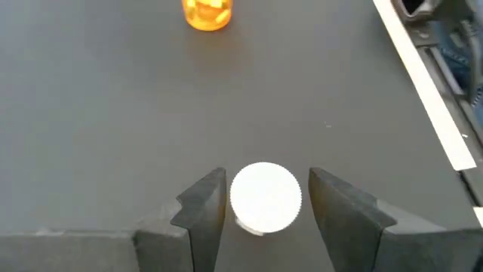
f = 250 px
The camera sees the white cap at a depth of 9.3 centimetres.
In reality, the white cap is 2.7 centimetres wide.
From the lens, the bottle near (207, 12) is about 18.6 centimetres away.
